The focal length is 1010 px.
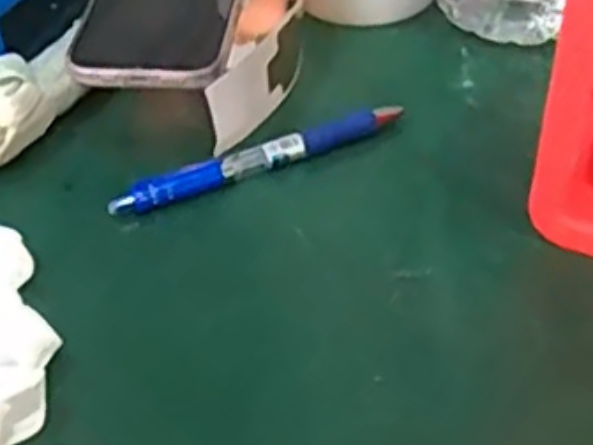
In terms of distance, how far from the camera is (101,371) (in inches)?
15.30

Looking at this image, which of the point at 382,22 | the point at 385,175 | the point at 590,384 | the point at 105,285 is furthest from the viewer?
the point at 382,22

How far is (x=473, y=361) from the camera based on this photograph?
0.38 m

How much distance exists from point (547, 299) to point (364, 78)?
0.573 feet

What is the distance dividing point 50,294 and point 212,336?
71 mm

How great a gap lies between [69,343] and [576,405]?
19.4cm

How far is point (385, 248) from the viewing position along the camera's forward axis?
0.43 metres

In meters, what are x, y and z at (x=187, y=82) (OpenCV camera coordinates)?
(-0.048, -0.062, 0.445)

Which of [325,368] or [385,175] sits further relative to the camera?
[385,175]

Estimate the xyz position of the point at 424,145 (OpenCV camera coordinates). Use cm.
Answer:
(6.1, -3.7, 48.8)

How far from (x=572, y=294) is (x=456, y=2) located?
0.21 m

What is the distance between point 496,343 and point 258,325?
9.4cm

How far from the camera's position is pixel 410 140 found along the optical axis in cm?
49.2

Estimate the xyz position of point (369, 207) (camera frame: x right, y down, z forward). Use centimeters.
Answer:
(3.3, -0.7, 45.4)

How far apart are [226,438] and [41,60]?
231mm

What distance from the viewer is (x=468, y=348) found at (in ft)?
1.27

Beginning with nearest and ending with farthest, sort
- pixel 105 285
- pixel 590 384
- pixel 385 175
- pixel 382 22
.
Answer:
pixel 590 384 < pixel 105 285 < pixel 385 175 < pixel 382 22

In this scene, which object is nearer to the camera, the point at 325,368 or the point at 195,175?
the point at 325,368

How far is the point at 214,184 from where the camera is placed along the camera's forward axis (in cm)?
46.0

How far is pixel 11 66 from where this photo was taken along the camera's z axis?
0.48 meters

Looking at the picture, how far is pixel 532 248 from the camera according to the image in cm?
42.7

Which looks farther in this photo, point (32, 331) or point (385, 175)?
point (385, 175)

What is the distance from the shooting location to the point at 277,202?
0.46 metres
